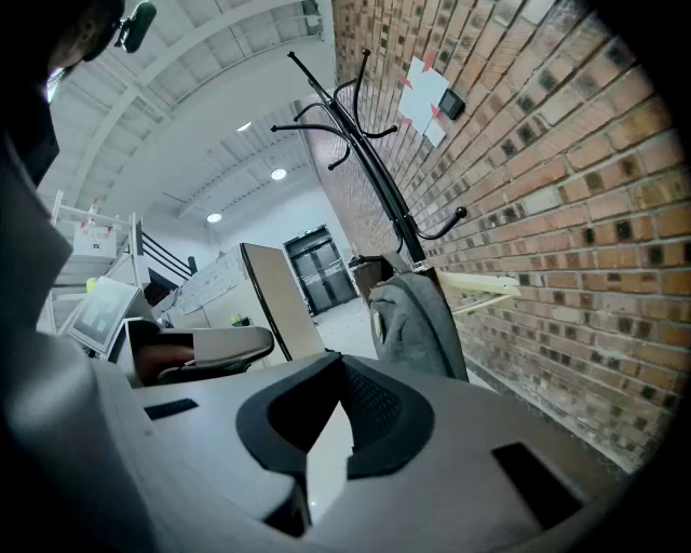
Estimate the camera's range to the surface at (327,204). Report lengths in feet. Around 17 ft
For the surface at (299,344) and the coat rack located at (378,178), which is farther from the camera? The surface at (299,344)
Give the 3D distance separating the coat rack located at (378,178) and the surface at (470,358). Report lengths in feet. Around 4 ft
